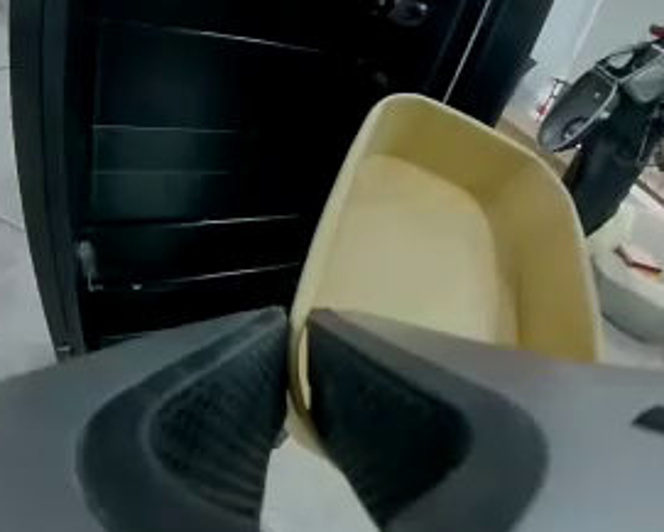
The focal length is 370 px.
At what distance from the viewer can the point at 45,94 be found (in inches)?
6.60

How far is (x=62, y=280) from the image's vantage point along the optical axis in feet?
0.954

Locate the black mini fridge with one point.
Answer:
(231, 121)

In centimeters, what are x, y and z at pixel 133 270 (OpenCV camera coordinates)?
(-22.4, 1.6, 39.8)

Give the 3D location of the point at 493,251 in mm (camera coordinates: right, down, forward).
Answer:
(80, -4, 184)

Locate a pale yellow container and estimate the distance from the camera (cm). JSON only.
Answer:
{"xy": [447, 236], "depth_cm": 17.6}

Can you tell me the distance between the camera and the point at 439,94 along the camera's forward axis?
0.328 metres

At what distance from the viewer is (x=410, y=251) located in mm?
167

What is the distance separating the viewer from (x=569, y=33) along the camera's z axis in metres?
2.384

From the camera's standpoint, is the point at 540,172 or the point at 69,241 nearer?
the point at 540,172

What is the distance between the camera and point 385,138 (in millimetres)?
167

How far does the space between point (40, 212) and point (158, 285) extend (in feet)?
0.659

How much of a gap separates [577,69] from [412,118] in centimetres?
336.2

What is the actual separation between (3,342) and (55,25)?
990 mm

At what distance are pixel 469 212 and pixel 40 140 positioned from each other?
0.265 meters

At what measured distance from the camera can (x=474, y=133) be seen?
172 mm

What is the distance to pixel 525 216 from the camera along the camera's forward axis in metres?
0.182

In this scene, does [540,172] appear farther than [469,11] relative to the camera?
No

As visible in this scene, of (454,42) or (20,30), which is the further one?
(454,42)
